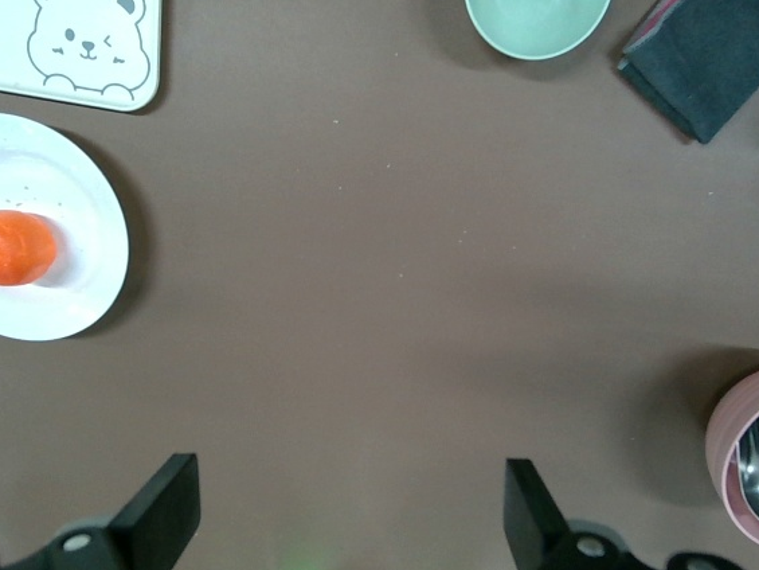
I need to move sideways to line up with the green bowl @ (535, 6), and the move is 14.2 cm to the right.
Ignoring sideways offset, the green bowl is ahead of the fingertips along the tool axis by 32.5 cm.
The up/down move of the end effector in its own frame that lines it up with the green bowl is 26.7 cm up.
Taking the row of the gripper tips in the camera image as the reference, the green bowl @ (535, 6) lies above it.
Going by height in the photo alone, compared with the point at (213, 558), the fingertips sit higher.
